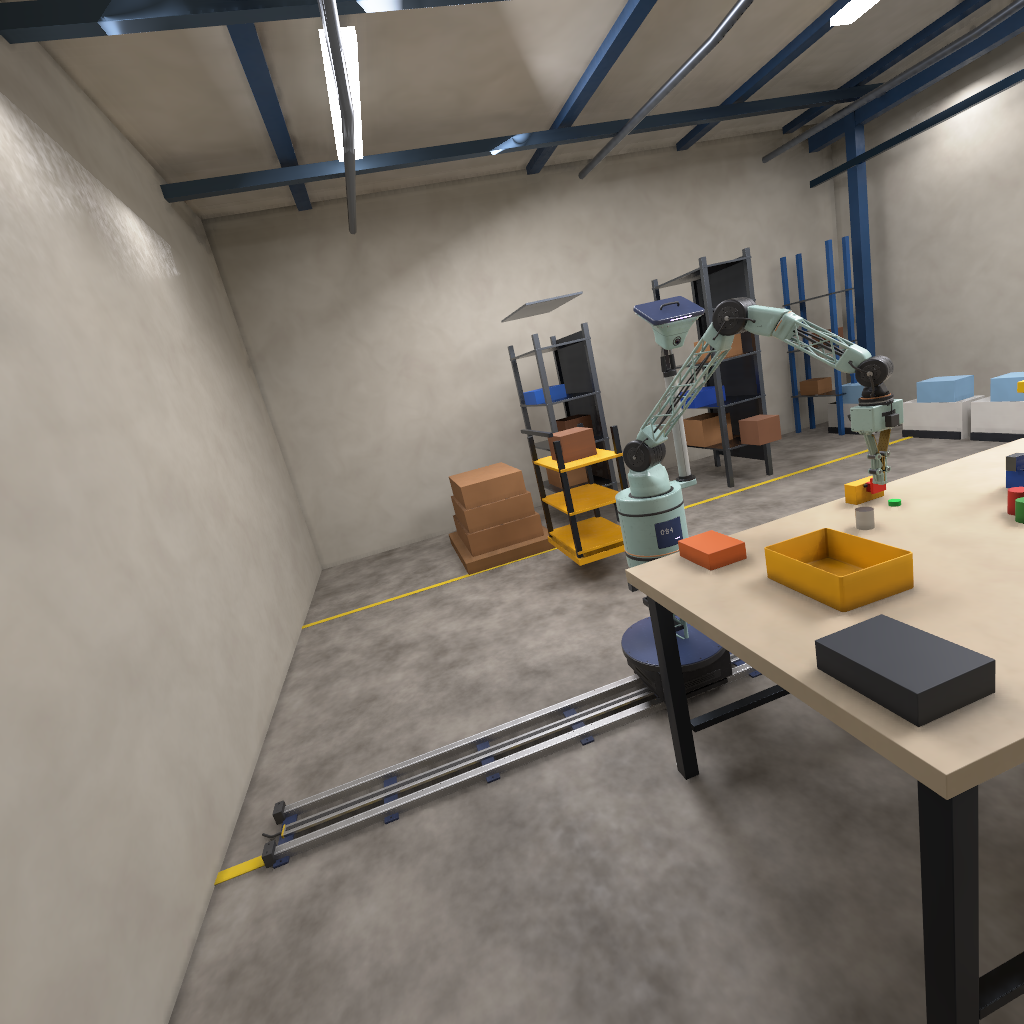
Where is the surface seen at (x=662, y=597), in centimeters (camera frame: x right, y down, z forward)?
(47.3, 26.9, 161.8)

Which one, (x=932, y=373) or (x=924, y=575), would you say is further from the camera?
(x=932, y=373)

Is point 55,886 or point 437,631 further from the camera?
point 437,631

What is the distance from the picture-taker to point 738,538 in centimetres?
188.7

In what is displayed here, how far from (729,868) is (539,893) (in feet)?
2.021

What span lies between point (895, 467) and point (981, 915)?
451.4 centimetres

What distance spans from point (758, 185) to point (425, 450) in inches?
211.62

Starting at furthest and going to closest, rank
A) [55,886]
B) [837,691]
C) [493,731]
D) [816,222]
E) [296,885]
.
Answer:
[816,222] > [493,731] > [296,885] > [55,886] > [837,691]

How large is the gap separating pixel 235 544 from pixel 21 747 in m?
2.150

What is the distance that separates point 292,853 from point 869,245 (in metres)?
8.060

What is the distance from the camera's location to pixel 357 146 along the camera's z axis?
13.588 ft

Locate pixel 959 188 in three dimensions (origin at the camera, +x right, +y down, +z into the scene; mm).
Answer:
(4755, -3437, 5465)

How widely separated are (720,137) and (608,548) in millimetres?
5680

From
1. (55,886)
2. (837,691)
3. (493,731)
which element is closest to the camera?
(837,691)

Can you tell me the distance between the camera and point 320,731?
2.877 metres

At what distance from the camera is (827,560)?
1.562 m

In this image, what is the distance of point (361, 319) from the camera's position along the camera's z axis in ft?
18.511

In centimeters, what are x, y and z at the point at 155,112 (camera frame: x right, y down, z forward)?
(-234.8, -263.1, 338.7)

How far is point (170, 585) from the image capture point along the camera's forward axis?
2.370m

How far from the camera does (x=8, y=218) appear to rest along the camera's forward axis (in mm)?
1955

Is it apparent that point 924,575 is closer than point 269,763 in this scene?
Yes

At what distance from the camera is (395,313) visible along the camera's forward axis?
18.759 feet

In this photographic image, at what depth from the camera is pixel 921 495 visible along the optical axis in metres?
1.881
